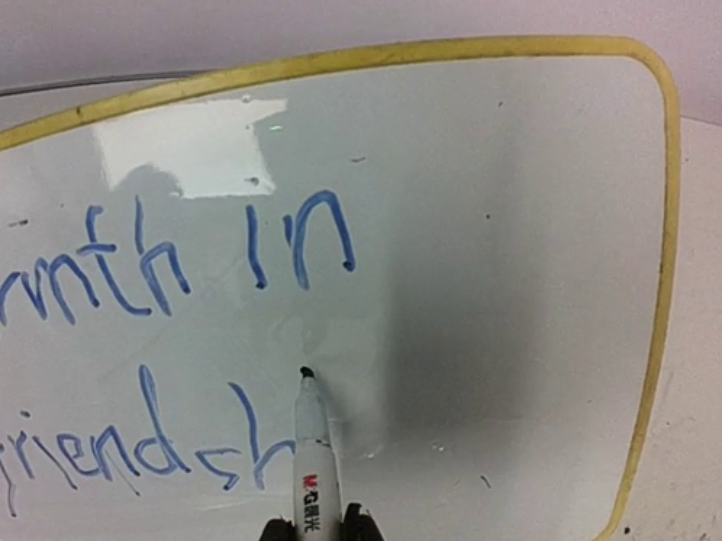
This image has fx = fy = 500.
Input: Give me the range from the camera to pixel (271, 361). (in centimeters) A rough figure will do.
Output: 15 cm
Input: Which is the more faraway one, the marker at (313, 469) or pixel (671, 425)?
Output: pixel (671, 425)
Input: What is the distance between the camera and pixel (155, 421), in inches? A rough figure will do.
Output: 6 in
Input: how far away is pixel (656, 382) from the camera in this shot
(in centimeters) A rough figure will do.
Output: 16 cm
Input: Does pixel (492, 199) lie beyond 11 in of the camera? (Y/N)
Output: N
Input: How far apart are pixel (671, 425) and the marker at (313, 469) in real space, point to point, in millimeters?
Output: 249 mm
